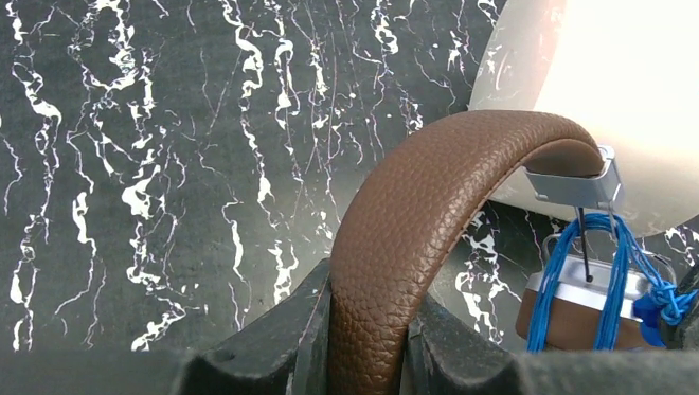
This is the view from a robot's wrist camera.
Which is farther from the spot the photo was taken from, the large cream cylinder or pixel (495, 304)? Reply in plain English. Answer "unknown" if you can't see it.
Probably pixel (495, 304).
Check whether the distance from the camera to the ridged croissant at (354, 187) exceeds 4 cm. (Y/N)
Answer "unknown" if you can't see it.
unknown
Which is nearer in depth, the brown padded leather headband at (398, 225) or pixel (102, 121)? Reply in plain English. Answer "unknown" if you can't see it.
Closer: the brown padded leather headband at (398, 225)
